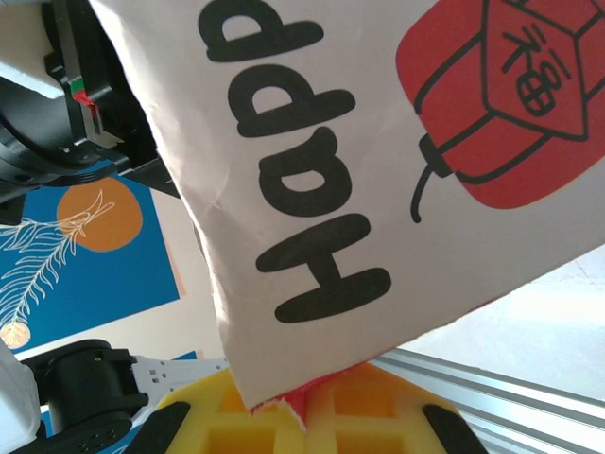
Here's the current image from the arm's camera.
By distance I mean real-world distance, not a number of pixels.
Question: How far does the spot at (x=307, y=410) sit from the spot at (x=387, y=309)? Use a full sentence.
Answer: distance from the spot at (x=387, y=309) to the spot at (x=307, y=410) is roughly 2.3 centimetres

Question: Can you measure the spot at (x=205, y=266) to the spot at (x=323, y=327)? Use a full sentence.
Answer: The vector from the spot at (x=205, y=266) to the spot at (x=323, y=327) has a length of 85.0 centimetres.

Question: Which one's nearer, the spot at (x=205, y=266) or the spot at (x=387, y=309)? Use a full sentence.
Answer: Between the spot at (x=387, y=309) and the spot at (x=205, y=266), the nearer to the camera turns out to be the spot at (x=387, y=309).

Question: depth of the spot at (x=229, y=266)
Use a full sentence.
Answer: Seen from the camera, the spot at (x=229, y=266) lies at a depth of 6.7 centimetres.

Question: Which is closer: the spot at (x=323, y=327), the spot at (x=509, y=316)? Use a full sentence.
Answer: The nearer to the camera, of the spot at (x=323, y=327) and the spot at (x=509, y=316), is the spot at (x=323, y=327).

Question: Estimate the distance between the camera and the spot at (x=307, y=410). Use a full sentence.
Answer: In this image, the depth of the spot at (x=307, y=410) is roughly 6.3 centimetres.

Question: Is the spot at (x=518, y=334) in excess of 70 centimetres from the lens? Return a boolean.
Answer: False

